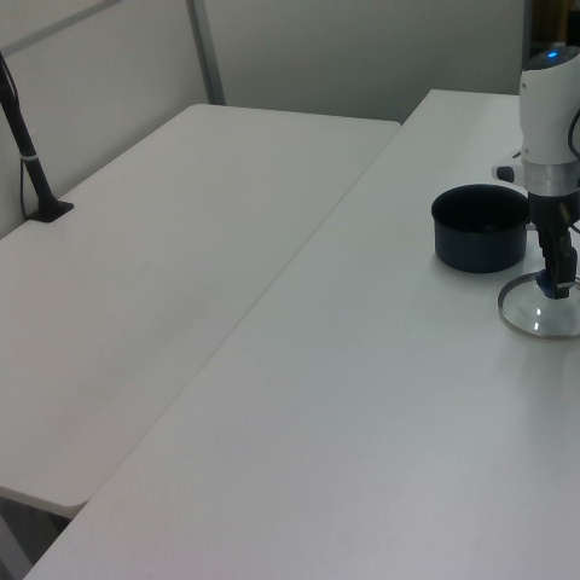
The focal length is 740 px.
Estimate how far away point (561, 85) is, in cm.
90.1
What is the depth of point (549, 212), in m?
1.008
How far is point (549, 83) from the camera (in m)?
0.902
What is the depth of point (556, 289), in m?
1.083
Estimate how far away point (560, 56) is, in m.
0.904
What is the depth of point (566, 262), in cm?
101.8
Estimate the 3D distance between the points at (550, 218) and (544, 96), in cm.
17.6
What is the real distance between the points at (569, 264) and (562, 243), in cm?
3.1
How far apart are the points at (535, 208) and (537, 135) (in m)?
0.112
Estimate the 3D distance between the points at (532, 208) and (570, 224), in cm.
5.7
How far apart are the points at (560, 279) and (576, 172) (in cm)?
15.7
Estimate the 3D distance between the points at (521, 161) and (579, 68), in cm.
14.8
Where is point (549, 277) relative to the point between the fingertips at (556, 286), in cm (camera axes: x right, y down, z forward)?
-0.6, -1.5, 2.1
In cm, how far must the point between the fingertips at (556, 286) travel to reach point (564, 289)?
4.6
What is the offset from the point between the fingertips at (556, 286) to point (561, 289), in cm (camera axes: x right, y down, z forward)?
-0.4, 0.4, -4.6
